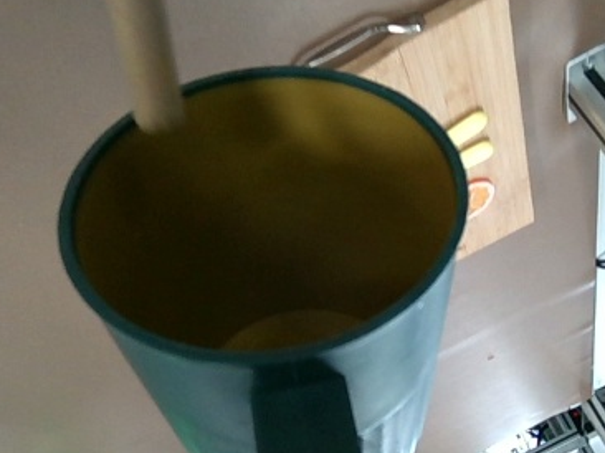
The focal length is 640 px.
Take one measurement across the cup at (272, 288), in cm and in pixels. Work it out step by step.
True span ≈ 8.1 cm
Opposite edges: (140, 380), (460, 160)
Span in the image = sqrt((460 - 140)^2 + (380 - 160)^2) = 388 px
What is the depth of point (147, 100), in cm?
13.1
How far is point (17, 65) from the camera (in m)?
0.36
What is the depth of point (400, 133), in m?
0.16
